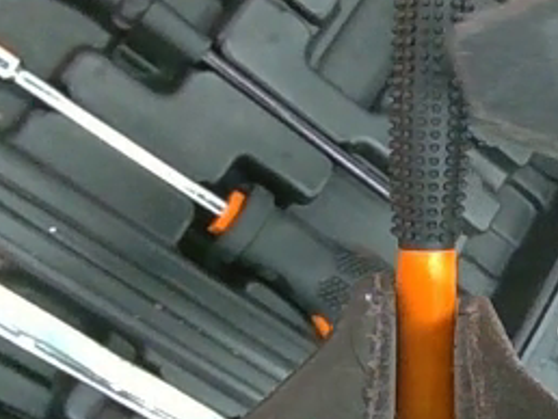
How far off is the spot at pixel <20, 232> from whoever took this picture in centimetres? Answer in a sentence.
The depth of the spot at pixel <20, 232> is 23.0 centimetres.
How far off is the spot at pixel <228, 63> from whoever took this picture in centimetres? Answer in a sentence.
The depth of the spot at pixel <228, 63> is 25.4 centimetres.
How far off is the spot at pixel <61, 305> from whoever took this picture in centimetres? Answer in a sentence.
The depth of the spot at pixel <61, 305> is 24.0 centimetres.
How far off is the spot at pixel <355, 169> from whoever took this picture in centimetres? Answer in a sentence.
The depth of the spot at pixel <355, 169> is 26.4 centimetres.
How far off is the spot at pixel <228, 137> from whoever took this picture in centimetres? Answer in a sentence.
The depth of the spot at pixel <228, 137> is 25.3 centimetres.
